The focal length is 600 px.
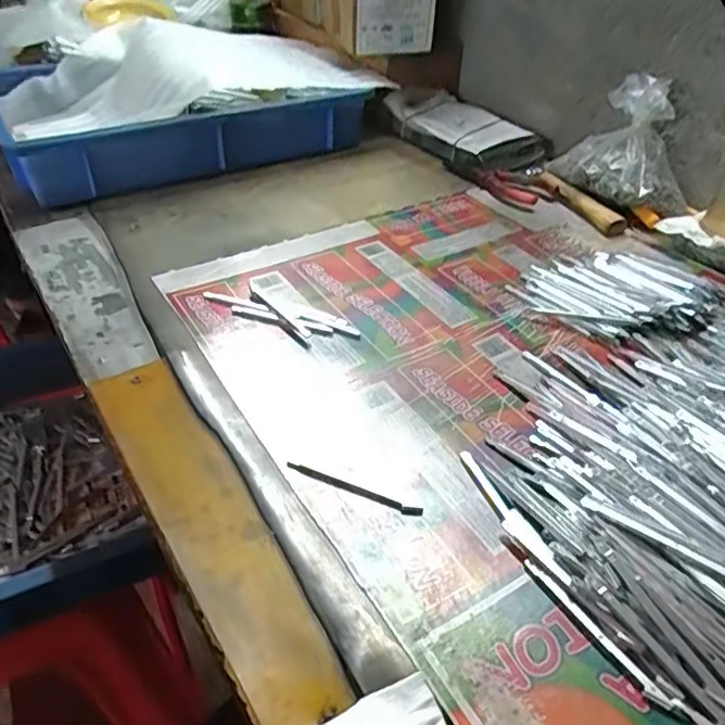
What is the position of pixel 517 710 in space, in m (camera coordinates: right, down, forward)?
(0.071, 0.160, 0.278)

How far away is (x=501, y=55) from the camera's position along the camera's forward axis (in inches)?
30.36

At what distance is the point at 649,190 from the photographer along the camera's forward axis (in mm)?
623

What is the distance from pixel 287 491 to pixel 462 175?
0.500 metres

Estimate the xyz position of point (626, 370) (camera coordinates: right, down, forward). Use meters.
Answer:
(0.200, 0.006, 0.457)

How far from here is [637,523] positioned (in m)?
0.329

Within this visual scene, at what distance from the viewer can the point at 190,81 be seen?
0.666 meters

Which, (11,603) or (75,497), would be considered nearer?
(11,603)

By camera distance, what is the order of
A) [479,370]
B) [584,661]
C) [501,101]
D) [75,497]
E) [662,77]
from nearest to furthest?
[584,661]
[479,370]
[75,497]
[662,77]
[501,101]

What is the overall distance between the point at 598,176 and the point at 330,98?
0.324 metres

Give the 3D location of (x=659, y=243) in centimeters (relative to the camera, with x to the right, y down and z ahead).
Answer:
(30.4, -12.2, 61.9)

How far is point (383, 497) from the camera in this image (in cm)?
37.1

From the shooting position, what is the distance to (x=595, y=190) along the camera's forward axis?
0.655 m

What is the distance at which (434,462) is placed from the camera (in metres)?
0.392

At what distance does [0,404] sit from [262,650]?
1.549 feet

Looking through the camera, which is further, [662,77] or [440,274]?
[662,77]

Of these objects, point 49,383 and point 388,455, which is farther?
point 49,383

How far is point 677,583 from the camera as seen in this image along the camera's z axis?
1.010 feet

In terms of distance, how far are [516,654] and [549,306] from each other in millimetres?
301

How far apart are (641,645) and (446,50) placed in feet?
2.493

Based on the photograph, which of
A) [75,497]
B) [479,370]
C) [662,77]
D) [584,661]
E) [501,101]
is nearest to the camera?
[584,661]

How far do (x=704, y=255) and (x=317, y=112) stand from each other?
17.86 inches

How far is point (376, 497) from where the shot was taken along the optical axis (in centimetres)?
37.3
